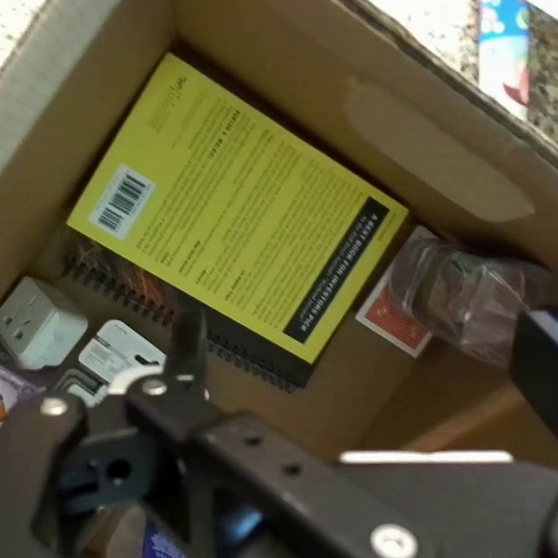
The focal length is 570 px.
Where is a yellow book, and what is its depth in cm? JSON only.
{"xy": [217, 200], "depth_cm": 40.5}
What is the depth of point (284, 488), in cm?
8.1
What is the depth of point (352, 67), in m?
0.239
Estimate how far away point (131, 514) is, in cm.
44.3
